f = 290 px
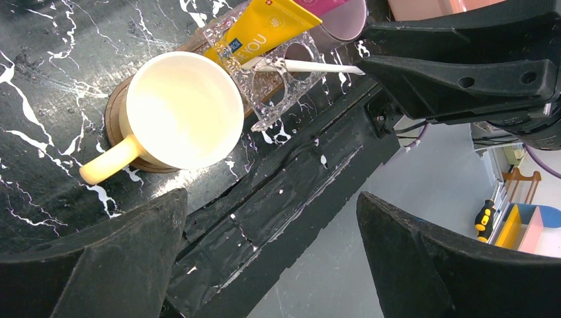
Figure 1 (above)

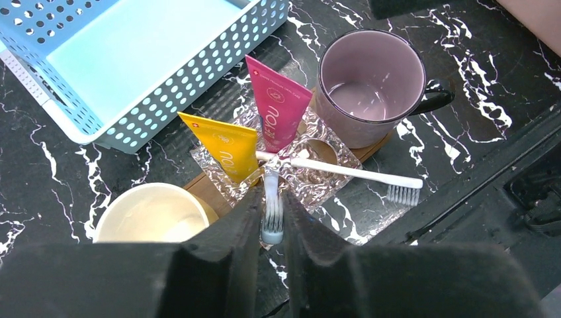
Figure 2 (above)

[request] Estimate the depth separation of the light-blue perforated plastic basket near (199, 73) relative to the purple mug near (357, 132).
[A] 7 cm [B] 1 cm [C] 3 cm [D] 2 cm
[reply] [A]
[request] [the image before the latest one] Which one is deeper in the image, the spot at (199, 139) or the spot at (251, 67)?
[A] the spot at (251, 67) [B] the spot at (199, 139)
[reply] [A]
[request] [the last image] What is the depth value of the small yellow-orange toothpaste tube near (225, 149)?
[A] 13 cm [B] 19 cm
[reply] [B]
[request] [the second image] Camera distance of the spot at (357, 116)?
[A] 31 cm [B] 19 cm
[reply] [A]
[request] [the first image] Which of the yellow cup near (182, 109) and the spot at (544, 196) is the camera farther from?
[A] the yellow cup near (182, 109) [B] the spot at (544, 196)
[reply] [B]
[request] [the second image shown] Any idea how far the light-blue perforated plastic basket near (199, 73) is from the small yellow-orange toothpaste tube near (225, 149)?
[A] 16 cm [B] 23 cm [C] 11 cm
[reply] [A]
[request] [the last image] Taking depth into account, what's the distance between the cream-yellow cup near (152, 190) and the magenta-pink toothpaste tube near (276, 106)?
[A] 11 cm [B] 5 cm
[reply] [A]
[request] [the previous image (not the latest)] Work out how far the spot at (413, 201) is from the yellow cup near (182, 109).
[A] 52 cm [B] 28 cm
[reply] [A]
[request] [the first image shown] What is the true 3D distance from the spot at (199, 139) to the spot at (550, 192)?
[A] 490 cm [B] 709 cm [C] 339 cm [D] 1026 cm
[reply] [C]
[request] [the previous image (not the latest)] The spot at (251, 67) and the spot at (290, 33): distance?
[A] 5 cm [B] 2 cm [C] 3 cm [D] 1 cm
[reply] [A]
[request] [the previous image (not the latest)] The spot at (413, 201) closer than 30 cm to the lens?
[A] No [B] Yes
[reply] [A]
